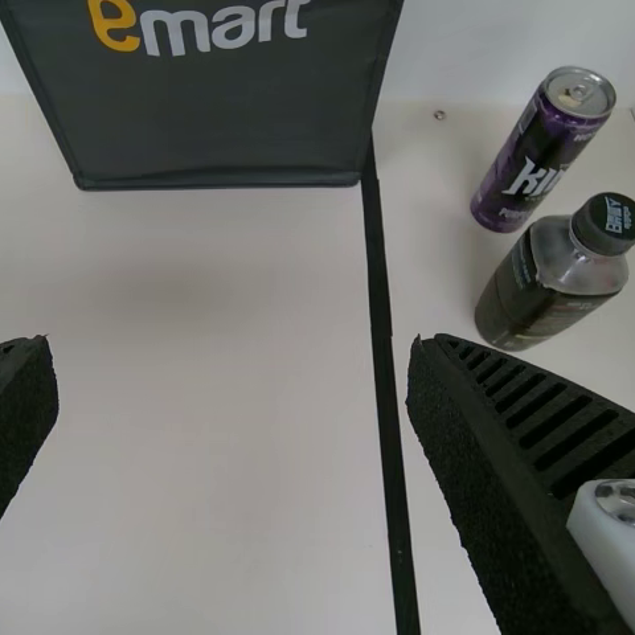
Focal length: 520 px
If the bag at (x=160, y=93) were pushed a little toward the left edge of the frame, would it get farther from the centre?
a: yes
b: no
a
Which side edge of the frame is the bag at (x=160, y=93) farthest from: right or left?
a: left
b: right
b
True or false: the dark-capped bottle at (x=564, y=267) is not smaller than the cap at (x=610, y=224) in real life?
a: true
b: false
a
